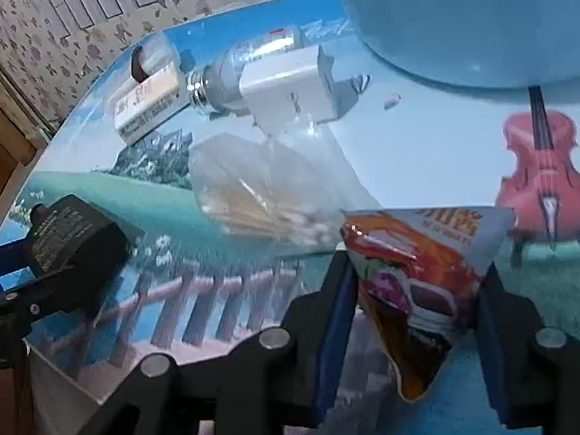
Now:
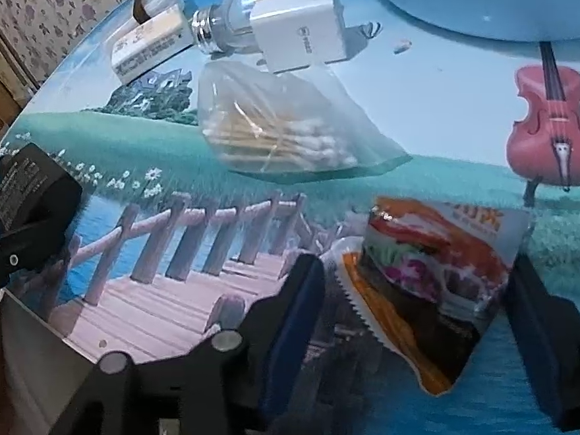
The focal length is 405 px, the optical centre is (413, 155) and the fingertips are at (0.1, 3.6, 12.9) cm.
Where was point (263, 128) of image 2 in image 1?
[257, 208]
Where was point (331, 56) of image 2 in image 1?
[322, 116]
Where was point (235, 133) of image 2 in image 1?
[232, 212]
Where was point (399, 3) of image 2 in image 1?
[387, 56]
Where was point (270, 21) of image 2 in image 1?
[259, 88]
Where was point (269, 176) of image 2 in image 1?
[267, 250]
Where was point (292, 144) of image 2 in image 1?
[285, 221]
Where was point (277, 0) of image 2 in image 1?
[265, 65]
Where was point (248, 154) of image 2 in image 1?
[246, 229]
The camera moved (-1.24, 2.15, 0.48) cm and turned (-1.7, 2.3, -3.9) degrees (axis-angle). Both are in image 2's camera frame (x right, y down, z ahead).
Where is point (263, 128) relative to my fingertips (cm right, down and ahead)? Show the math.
Match in image 1: (257, 208)
Lens distortion: small
With the camera's turn undone = (257, 208) rotated by (1.7, -2.3, 3.9) degrees = (236, 185)
Disparity in y = 185 − 128 = 57 px
Pixels from centre = 185 − 155 = 30 px
Depth = (focal length × move down − pixels from centre × move ahead) ÷ disparity = (405 × 2.15 − 30 × 0.48) ÷ 57 = (870.75 − 14.4) ÷ 57 = 856.35 ÷ 57 = 15.0 cm
Right of the camera ≈ -5.8 cm
Down from the camera ≈ -1.0 cm
From the fingertips = (right, down, depth) − fingertips = (-5.8, -1.0, 15.0) − (0.1, 3.6, 12.9) = (-5.9, -4.6, 2.1) cm
Between the fingers? no
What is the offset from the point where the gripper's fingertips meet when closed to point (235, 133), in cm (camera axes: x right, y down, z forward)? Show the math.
Match in image 1: (232, 212)
Lens distortion: too large to triangulate
Depth ≈ 14.7 cm
Right of the camera ≈ -6.9 cm
Down from the camera ≈ -0.9 cm
From the fingertips = (right, down, depth) − fingertips = (-6.9, -0.9, 14.7) − (0.1, 3.6, 12.9) = (-7.0, -4.5, 1.8) cm
Between the fingers? no
